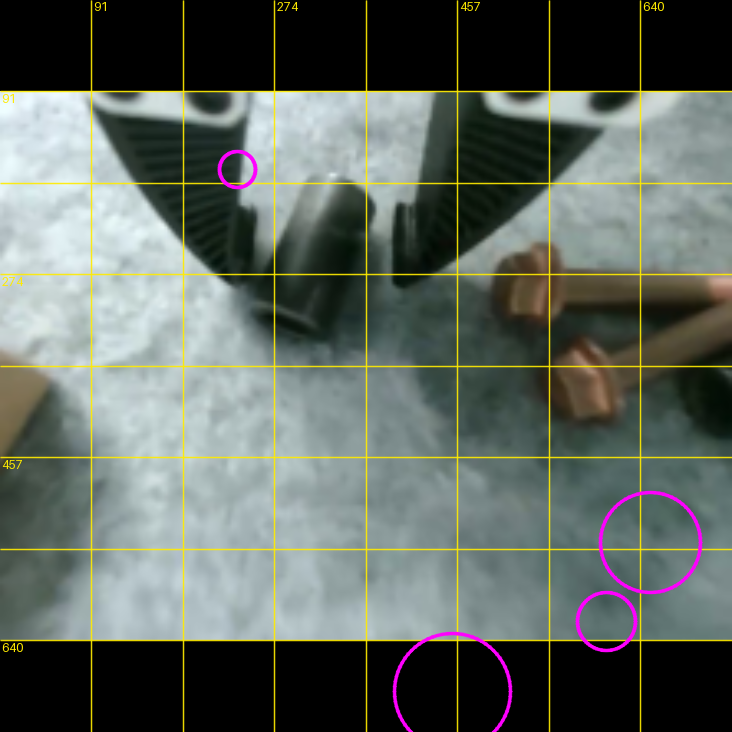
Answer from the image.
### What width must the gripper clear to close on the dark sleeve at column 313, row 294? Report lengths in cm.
approximately 1.7 centimeters

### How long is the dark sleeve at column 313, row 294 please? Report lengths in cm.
approximately 3.6 centimeters

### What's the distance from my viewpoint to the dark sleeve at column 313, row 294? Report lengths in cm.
approximately 10.7 centimeters

